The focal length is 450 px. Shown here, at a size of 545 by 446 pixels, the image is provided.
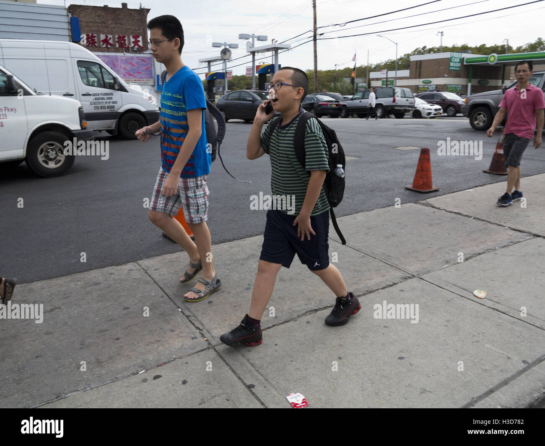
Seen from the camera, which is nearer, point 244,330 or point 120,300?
point 244,330

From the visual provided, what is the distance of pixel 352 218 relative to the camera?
5547mm

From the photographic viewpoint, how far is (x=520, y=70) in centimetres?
560

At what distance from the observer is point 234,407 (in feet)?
7.70

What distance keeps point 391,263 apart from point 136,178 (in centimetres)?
546

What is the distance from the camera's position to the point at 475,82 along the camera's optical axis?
59906 mm

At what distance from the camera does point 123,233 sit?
16.8 feet

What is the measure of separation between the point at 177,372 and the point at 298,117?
1678 mm

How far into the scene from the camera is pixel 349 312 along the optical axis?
3.16 meters

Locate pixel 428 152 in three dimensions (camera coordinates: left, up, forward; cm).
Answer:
(-227, 102, 652)

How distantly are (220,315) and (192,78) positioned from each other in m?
1.73

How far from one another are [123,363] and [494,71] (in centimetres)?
6741

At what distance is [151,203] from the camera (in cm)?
357

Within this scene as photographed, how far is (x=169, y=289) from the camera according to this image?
147 inches

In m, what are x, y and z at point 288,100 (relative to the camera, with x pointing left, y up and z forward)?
(-0.09, 0.72, 2.65)

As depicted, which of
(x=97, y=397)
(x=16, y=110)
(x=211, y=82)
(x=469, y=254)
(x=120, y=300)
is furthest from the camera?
(x=211, y=82)

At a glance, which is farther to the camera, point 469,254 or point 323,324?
point 469,254

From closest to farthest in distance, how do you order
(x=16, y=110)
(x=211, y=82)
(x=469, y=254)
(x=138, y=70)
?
(x=469, y=254) < (x=16, y=110) < (x=138, y=70) < (x=211, y=82)

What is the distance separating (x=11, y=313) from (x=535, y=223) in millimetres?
5335

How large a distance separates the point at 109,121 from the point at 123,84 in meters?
1.14

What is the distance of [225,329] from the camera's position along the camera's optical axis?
311cm

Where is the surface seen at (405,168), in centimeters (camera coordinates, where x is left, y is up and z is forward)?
(-250, 102, 843)

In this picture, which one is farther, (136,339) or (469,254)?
(469,254)
